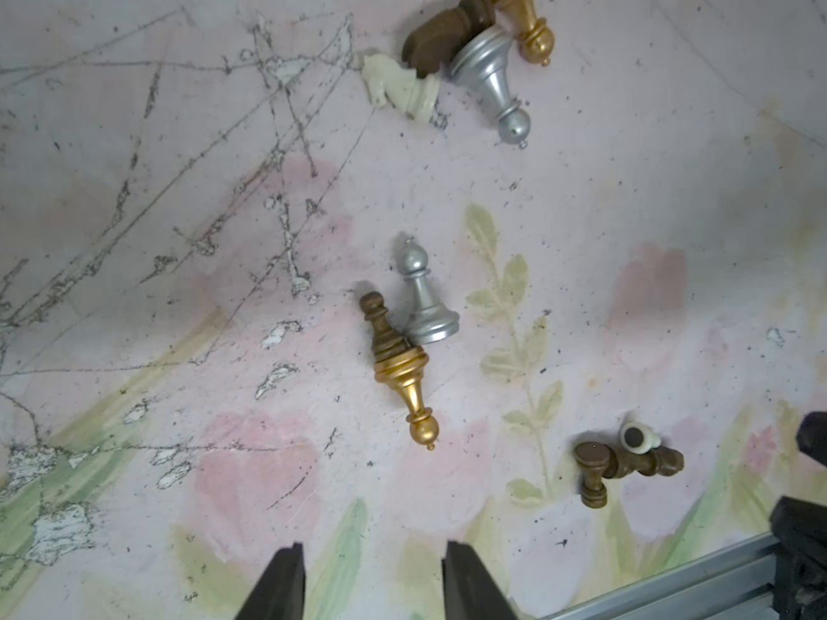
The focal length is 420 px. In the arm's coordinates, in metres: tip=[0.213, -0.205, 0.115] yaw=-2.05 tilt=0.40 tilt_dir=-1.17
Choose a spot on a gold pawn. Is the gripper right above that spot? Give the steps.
Gold pawn: at (401, 360)
Spot straight below the gripper: (316, 415)
Gap right in the image ≈ 0.033 m
Gap up in the image ≈ 0.027 m
Image right, in the arm's axes = (cos(yaw), sin(yaw)) = (cos(-2.05), sin(-2.05)) = (-0.461, -0.887)
Image up, in the arm's axes = (-sin(yaw), cos(yaw)) = (0.887, -0.461)
Move = gap right * image right + gap up * image up = 0.033 * (-0.461, -0.887) + 0.027 * (0.887, -0.461) = (0.009, -0.042) m
Target = tip + move = (0.213, -0.205) + (0.009, -0.042) = (0.222, -0.247) m
Distance to move = sqrt(0.009^2 + (-0.042)^2) = 0.043 m
Lined up (within 0.02 m)? 0.043 >= 0.02, so no
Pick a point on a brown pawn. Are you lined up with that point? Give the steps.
Brown pawn: at (439, 39)
Spot straight below the gripper: (316, 415)
Gap right in the image ≈ 0.048 m
Gap up in the image ≈ 0.143 m
Image right, in the arm's axes = (cos(yaw), sin(yaw)) = (cos(-2.05), sin(-2.05)) = (-0.461, -0.887)
Image up, in the arm's axes = (-sin(yaw), cos(yaw)) = (0.887, -0.461)
Move = gap right * image right + gap up * image up = 0.048 * (-0.461, -0.887) + 0.143 * (0.887, -0.461) = (0.105, -0.108) m
Target = tip + move = (0.213, -0.205) + (0.105, -0.108) = (0.318, -0.313) m
Distance to move = sqrt(0.105^2 + (-0.108)^2) = 0.151 m
Lined up (within 0.02 m)? 0.151 >= 0.02, so no
